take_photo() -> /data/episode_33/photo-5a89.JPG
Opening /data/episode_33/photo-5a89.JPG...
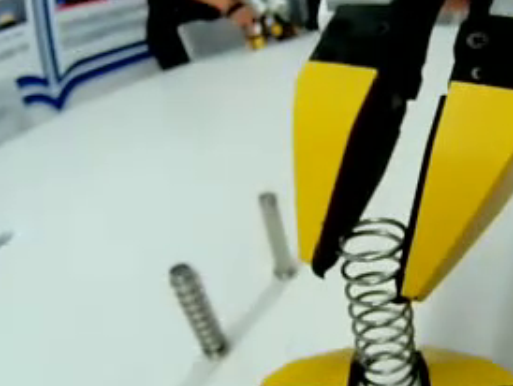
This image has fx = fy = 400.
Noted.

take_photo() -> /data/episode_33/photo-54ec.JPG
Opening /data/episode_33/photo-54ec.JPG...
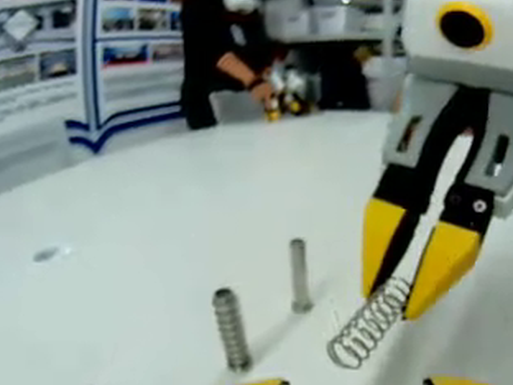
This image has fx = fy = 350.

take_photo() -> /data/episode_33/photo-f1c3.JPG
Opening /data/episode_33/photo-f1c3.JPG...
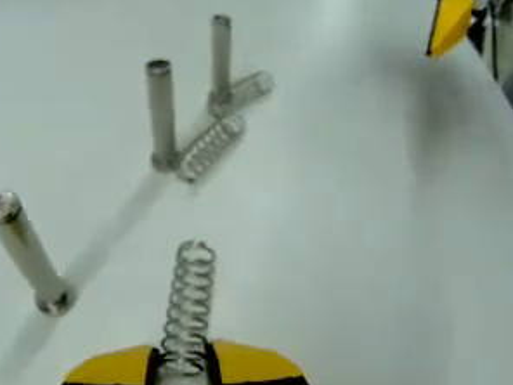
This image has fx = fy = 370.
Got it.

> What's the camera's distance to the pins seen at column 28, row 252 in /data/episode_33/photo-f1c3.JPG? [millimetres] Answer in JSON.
{"estimate_mm": 96}
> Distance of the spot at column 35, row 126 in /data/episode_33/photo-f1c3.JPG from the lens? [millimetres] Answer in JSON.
{"estimate_mm": 205}
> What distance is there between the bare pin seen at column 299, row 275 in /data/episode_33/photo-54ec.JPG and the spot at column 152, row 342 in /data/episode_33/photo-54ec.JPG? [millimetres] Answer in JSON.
{"estimate_mm": 124}
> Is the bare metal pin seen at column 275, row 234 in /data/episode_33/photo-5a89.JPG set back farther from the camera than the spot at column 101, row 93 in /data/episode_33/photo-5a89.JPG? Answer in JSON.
{"estimate": false}
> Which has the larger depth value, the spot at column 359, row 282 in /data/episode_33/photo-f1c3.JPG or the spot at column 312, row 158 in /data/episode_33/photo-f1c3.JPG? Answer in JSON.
{"estimate": "spot at column 312, row 158 in /data/episode_33/photo-f1c3.JPG"}
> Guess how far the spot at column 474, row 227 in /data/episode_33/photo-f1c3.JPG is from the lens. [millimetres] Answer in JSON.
{"estimate_mm": 182}
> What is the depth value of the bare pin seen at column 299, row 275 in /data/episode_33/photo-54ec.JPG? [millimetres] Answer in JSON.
{"estimate_mm": 245}
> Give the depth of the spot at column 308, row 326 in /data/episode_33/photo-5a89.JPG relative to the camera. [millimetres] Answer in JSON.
{"estimate_mm": 212}
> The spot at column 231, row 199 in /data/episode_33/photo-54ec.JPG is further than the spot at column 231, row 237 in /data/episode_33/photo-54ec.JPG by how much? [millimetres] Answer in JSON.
{"estimate_mm": 122}
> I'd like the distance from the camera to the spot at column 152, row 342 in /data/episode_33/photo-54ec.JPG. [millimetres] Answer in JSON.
{"estimate_mm": 236}
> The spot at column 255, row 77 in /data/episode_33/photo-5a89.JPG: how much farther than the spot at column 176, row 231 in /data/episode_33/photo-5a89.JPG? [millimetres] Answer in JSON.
{"estimate_mm": 529}
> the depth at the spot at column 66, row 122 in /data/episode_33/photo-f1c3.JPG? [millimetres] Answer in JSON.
{"estimate_mm": 211}
